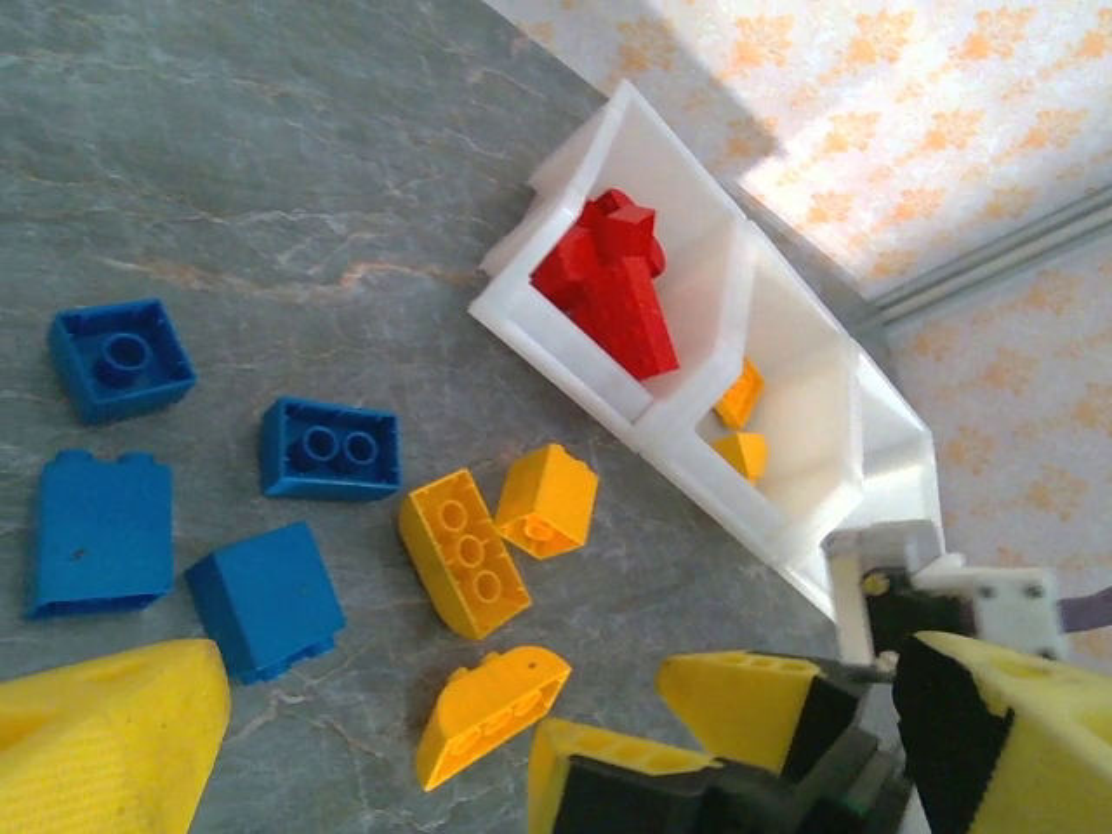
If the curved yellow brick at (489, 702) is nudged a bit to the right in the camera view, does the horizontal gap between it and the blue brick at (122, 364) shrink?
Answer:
no
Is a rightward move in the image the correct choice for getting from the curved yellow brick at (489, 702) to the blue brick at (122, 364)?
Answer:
no
